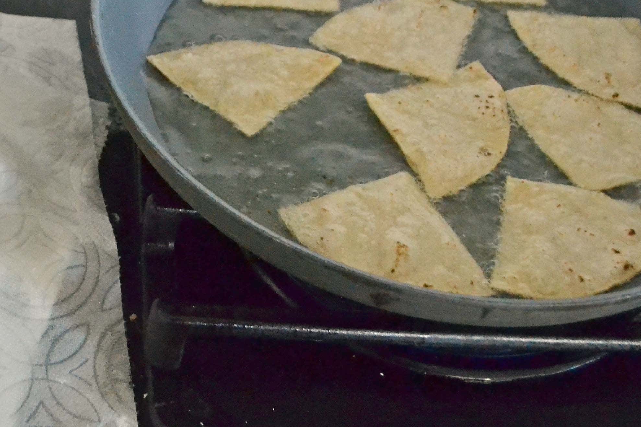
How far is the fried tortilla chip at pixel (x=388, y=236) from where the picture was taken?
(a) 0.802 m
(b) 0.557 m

b

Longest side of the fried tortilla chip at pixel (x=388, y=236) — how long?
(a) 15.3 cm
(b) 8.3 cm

b

